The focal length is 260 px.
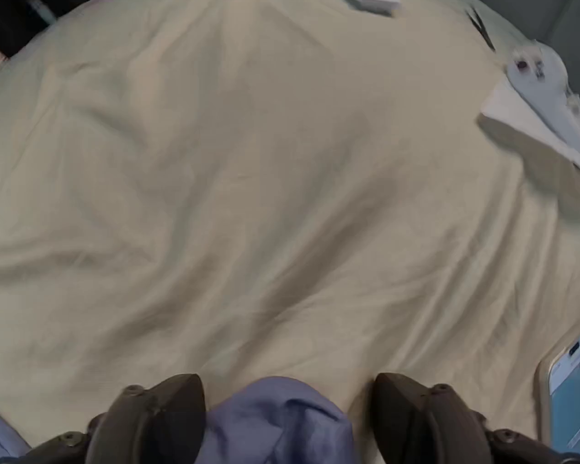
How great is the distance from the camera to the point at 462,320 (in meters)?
0.10

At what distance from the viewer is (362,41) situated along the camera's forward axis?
15.8cm

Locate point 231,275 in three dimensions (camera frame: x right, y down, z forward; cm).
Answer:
(-2.4, 1.7, 10.1)

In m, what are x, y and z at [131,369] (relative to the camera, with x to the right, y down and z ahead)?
(-0.069, 0.057, 0.088)

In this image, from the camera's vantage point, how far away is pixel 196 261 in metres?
0.10

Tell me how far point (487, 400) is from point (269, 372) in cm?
11.4

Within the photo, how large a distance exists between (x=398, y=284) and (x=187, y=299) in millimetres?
88

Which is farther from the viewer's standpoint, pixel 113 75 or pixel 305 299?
pixel 113 75

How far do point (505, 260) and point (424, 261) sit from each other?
53mm

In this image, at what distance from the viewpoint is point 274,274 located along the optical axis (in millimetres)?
102

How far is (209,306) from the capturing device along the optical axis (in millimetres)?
97

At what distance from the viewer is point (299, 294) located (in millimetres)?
100

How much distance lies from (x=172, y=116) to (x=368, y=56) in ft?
0.44

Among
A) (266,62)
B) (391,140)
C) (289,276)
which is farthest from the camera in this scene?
(266,62)

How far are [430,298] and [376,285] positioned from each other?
0.083ft

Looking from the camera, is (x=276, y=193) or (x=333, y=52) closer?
(x=276, y=193)

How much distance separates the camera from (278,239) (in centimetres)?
10.6

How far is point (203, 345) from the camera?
0.302 feet

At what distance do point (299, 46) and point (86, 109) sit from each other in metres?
0.16

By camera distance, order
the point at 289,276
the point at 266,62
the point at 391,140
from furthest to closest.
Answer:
1. the point at 266,62
2. the point at 391,140
3. the point at 289,276

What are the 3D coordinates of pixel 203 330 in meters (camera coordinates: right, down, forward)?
(-0.035, 0.038, 0.094)

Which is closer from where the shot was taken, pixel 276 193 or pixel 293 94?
pixel 276 193

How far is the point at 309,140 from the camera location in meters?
0.12
